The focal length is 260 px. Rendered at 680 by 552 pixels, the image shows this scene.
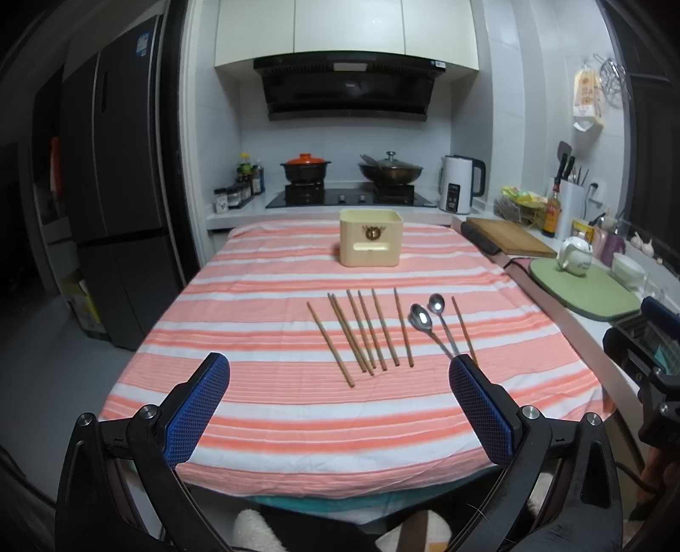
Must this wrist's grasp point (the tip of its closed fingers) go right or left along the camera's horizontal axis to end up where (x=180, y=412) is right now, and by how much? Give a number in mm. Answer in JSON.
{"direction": "left", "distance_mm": 49}

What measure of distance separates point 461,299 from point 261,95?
1487 millimetres

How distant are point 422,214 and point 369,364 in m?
0.77

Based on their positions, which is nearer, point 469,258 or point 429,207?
point 469,258

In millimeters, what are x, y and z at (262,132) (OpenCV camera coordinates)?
(-441, -869, 1315)

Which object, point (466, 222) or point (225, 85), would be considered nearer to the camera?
point (466, 222)

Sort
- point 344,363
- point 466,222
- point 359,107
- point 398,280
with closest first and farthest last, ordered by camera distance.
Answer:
point 344,363
point 398,280
point 466,222
point 359,107

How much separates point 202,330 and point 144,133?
921mm

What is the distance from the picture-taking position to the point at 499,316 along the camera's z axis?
1.562ft

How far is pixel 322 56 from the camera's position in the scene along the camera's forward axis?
33.11 inches

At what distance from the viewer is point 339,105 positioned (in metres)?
1.17

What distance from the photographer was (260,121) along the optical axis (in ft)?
4.21

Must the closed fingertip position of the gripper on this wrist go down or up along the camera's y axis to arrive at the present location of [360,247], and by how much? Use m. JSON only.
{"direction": "up", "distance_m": 0.120}

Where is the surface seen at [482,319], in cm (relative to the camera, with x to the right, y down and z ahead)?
(29.5, 8.0, 47.3)

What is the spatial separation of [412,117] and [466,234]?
0.91 m

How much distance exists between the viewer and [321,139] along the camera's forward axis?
135.4 cm

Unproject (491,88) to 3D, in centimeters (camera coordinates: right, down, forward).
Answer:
(69.0, -86.1, 78.1)

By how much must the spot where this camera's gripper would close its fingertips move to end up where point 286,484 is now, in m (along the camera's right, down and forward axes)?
(-0.057, 0.192, 0.093)

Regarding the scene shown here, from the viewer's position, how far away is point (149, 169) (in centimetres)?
80.6

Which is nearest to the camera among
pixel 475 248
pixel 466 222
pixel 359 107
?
pixel 475 248

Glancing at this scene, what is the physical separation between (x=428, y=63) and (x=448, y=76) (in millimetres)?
306

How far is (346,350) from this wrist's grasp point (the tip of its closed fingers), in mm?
302

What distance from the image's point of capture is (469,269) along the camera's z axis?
2.150ft

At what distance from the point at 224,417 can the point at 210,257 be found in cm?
88.5

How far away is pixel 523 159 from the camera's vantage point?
918 millimetres

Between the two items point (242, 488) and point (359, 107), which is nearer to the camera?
point (242, 488)

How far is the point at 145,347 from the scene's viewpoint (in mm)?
401
